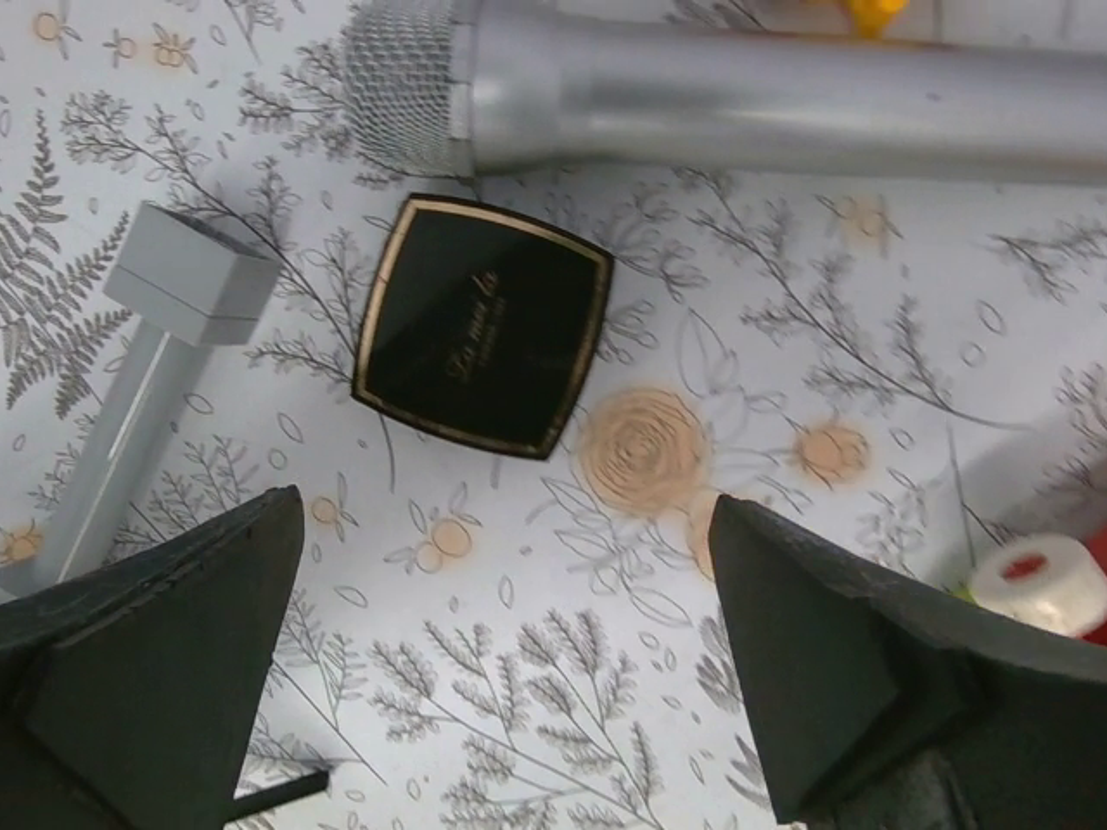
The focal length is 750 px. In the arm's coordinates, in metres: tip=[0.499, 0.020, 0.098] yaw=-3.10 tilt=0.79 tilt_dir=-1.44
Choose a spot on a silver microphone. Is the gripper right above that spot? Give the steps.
Silver microphone: at (495, 85)
Going straight down, the gripper lands at: (527, 460)
Gap right in the picture ≈ -0.005 m
Gap up in the picture ≈ 0.096 m
Picture right, in the arm's axes = (cos(yaw), sin(yaw)) = (cos(-3.10), sin(-3.10)) = (-0.999, -0.042)
Picture up, in the arm's axes = (-sin(yaw), cos(yaw)) = (0.042, -0.999)
Move = gap right × picture right + gap up × picture up = -0.005 × (-0.999, -0.042) + 0.096 × (0.042, -0.999) = (0.009, -0.096) m
Goal = tip + move = (0.499, 0.020) + (0.009, -0.096) = (0.508, -0.076) m
Length of the move = √(0.009² + (-0.096)²) = 0.096 m
Lined up (within 0.02 m)? 0.096 ≥ 0.02, so no
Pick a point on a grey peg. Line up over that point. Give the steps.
Grey peg: at (194, 284)
Going straight down, the gripper lands at: (527, 460)
Gap right in the picture ≈ -0.090 m
Gap up in the picture ≈ 0.051 m
Picture right, in the arm's axes = (cos(yaw), sin(yaw)) = (cos(-3.10), sin(-3.10)) = (-0.999, -0.042)
Picture up, in the arm's axes = (-sin(yaw), cos(yaw)) = (0.042, -0.999)
Move = gap right × picture right + gap up × picture up = -0.090 × (-0.999, -0.042) + 0.051 × (0.042, -0.999) = (0.092, -0.047) m
Goal = tip + move = (0.499, 0.020) + (0.092, -0.047) = (0.591, -0.027) m
Length of the move = √(0.092² + (-0.047)²) = 0.103 m
Already lined up (within 0.02 m)? 0.103 ≥ 0.02, so no
